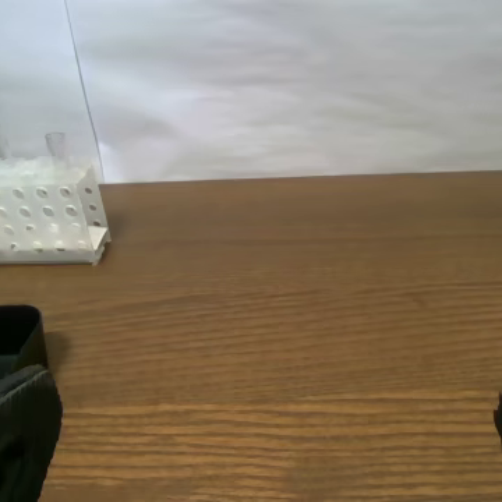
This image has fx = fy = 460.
Q1. I want to know the distance between the gripper fingertips and the white perforated plastic rack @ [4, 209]. I need it in inches.
A1. roughly 16.7 inches

